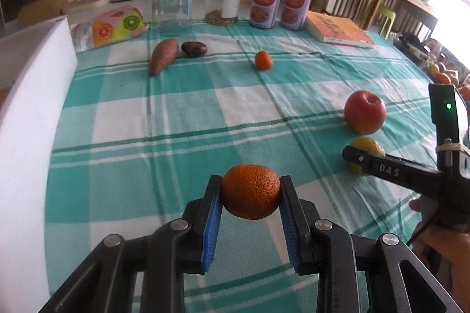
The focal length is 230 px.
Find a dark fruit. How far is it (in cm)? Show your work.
Position in the image: (193, 49)
Opposite edges: (181, 49), (207, 49)
Apparent size = 207 - 181 = 26 px
True size ≈ 4.5 cm
Distance from the camera = focal length * true size / apparent size = 230 * 4.5 / 26 = 39.8 cm
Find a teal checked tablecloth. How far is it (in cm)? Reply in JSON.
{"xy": [178, 120], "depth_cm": 27.8}
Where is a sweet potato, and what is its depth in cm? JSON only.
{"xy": [161, 55], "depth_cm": 32.5}
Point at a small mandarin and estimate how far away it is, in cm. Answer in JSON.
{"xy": [263, 61], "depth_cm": 36.9}
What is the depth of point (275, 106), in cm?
32.6
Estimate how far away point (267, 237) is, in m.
0.197
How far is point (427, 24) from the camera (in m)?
2.100
